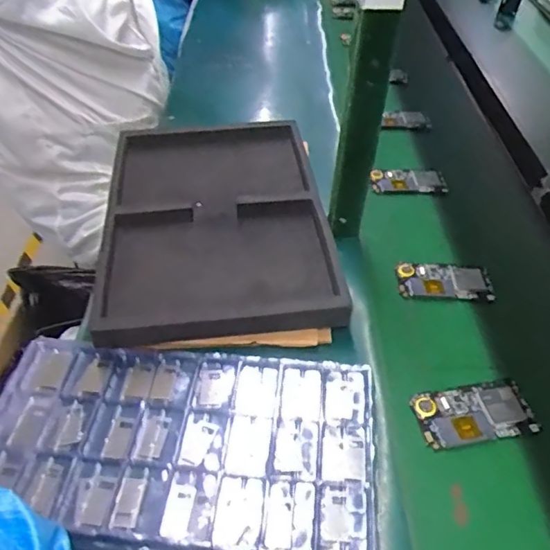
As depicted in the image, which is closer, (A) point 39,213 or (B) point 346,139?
(B) point 346,139

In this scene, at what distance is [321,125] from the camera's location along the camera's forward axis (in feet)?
3.639

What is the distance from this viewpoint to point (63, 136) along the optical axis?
1013mm

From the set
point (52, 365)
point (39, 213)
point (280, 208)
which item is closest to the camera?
point (52, 365)

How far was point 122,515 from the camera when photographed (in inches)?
18.86

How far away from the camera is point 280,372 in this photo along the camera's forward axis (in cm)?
58.9

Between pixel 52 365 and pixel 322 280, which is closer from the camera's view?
pixel 52 365

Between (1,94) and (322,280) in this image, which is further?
(1,94)

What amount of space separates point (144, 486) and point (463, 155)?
0.759 metres

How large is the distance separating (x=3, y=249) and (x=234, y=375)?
52.96 inches

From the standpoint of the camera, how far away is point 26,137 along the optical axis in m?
0.975

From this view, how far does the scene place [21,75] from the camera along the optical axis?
0.966 metres

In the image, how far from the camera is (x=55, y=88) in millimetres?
992

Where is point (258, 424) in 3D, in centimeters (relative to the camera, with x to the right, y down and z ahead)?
(-1.7, 15.5, 54.4)

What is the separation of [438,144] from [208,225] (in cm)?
50.5

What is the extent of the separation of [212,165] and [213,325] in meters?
0.401

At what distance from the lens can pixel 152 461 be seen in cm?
51.7

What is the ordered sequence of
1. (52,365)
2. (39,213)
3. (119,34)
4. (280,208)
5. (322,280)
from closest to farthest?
(52,365), (322,280), (280,208), (119,34), (39,213)

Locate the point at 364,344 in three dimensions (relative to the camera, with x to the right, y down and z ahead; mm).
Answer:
(102, 79, 600)

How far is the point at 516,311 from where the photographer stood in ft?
2.279

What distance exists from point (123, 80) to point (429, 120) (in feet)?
1.959

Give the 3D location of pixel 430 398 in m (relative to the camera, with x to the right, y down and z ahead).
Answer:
(0.170, 0.135, 0.576)

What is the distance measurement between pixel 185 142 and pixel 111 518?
2.009ft
